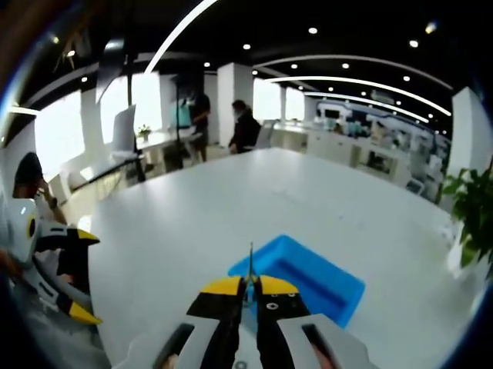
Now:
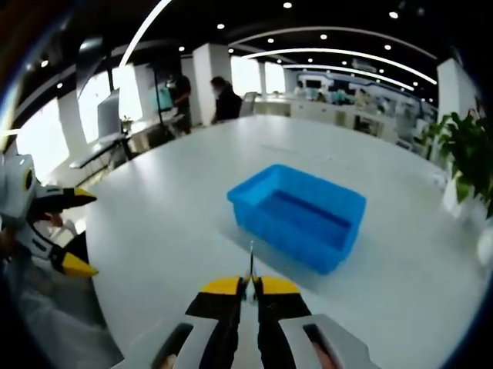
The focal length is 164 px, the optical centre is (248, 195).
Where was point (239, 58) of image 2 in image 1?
[263, 80]
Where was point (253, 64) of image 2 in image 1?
[275, 89]
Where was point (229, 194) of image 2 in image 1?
[230, 271]
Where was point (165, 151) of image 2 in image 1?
[177, 178]
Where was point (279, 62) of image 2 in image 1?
[300, 89]
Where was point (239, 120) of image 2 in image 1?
[254, 153]
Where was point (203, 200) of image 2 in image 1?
[206, 257]
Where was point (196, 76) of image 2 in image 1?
[218, 95]
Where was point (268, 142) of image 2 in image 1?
[280, 189]
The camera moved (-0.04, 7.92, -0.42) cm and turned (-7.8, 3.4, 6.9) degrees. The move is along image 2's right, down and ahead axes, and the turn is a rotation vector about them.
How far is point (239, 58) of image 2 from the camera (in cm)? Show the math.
Match in image 1: (263, 80)
Lens distortion: too large to triangulate
Depth ≈ 363.4 cm
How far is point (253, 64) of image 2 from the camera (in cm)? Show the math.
Match in image 1: (275, 89)
Lens distortion: too large to triangulate
Depth ≈ 407.2 cm
